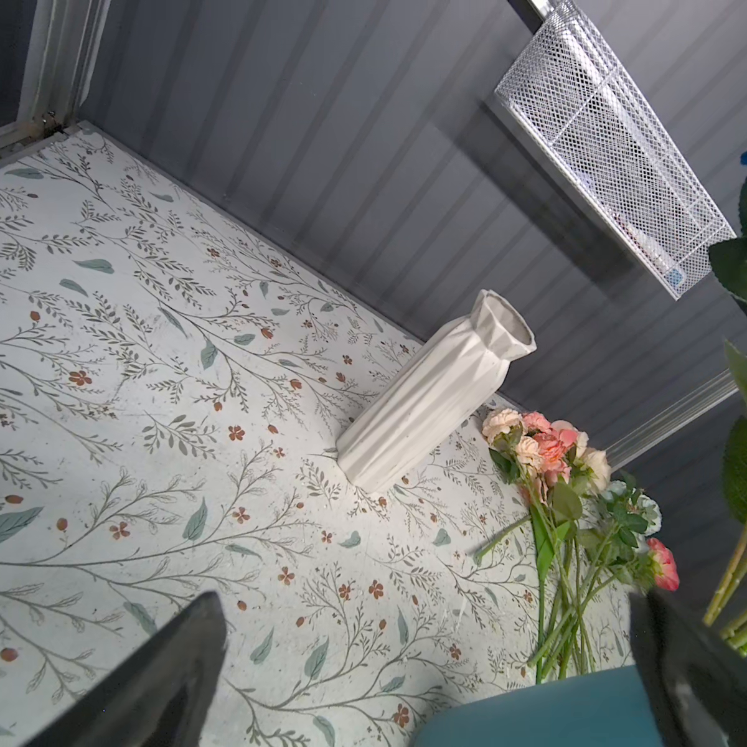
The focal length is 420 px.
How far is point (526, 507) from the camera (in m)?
0.684
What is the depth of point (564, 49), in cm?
48.5
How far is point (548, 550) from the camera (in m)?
0.621
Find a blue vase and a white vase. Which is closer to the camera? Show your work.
Blue vase: pixel (594, 709), depth ≈ 25.3 cm
White vase: pixel (449, 380), depth ≈ 38.5 cm
Depths: 25.3 < 38.5
Answer: blue vase
